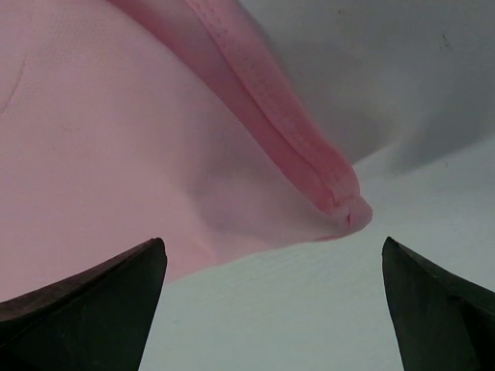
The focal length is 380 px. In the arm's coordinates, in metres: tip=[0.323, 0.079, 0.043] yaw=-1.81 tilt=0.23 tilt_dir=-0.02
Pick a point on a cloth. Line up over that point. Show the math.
Cloth: at (137, 115)
Going straight down, the gripper lands at: (276, 213)
Error right in the image ~ -0.056 m
Error up in the image ~ 0.041 m
Image right, in the arm's axes = (cos(yaw), sin(yaw)) = (cos(-1.81), sin(-1.81)) = (-0.237, -0.972)
Image up, in the arm's axes = (-sin(yaw), cos(yaw)) = (0.972, -0.237)
Move = error right * image right + error up * image up = -0.056 * (-0.237, -0.972) + 0.041 * (0.972, -0.237) = (0.053, 0.045) m
Target = tip + move = (0.323, 0.079) + (0.053, 0.045) = (0.376, 0.124) m
Length of the move = sqrt(0.053**2 + 0.045**2) = 0.070 m
Lined up already (within 0.02 m)? 0.070 >= 0.02, so no
